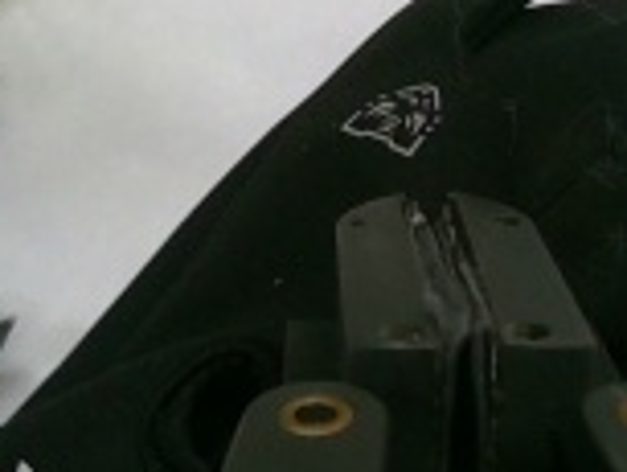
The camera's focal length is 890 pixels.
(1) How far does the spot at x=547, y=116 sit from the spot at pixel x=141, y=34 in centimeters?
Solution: 14.4 cm
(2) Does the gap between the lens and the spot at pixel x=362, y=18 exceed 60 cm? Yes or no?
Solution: no
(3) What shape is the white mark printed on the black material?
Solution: The white mark is roughly triangular.
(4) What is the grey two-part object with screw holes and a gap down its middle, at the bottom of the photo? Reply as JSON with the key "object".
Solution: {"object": "robot gripper"}
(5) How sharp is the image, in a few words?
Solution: Blurry and low resolution
